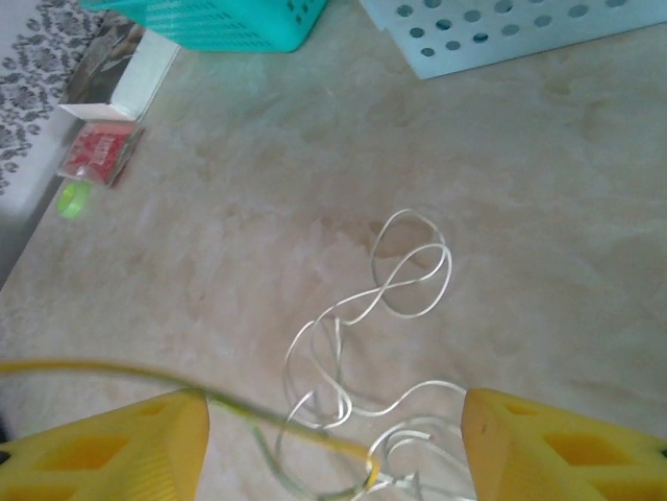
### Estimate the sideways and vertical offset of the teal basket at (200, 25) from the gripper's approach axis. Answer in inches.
Move 4.4 inches to the left and 3.8 inches up.

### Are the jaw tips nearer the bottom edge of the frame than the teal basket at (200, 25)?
Yes.

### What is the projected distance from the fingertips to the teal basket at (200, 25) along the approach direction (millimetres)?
328 millimetres or so.

